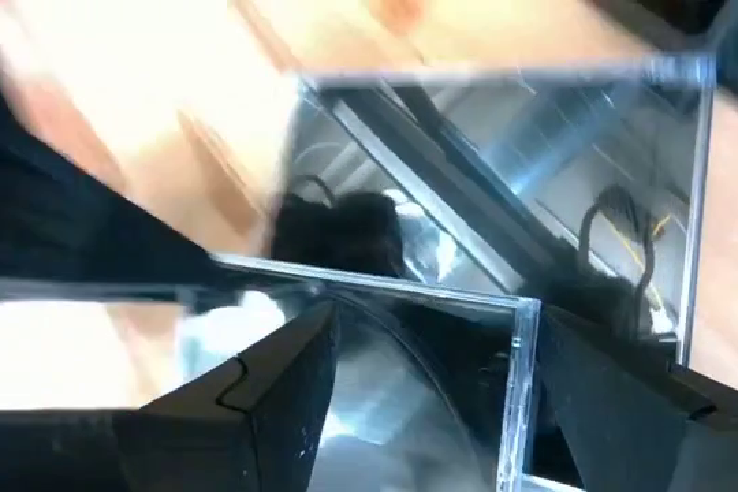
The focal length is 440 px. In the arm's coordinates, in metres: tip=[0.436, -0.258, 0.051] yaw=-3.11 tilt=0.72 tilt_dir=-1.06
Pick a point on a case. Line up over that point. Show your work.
Case: at (513, 340)
Where the gripper would land: (467, 334)
Gap right in the image ≈ 0.013 m
Gap up in the image ≈ -0.002 m
Image right, in the arm's axes = (cos(yaw), sin(yaw)) = (cos(-3.11), sin(-3.11)) = (-1.000, -0.032)
Image up, in the arm's axes = (-sin(yaw), cos(yaw)) = (0.032, -1.000)
Move = gap right × image right + gap up × image up = 0.013 × (-1.000, -0.032) + (-0.002) × (0.032, -1.000) = (-0.013, 0.002) m
Goal = tip + move = (0.436, -0.258) + (-0.013, 0.002) = (0.423, -0.256) m
Length of the move = √((-0.013)² + 0.002²) = 0.013 m
Lined up to begin with (within 0.02 m)? 0.013 < 0.02, so yes
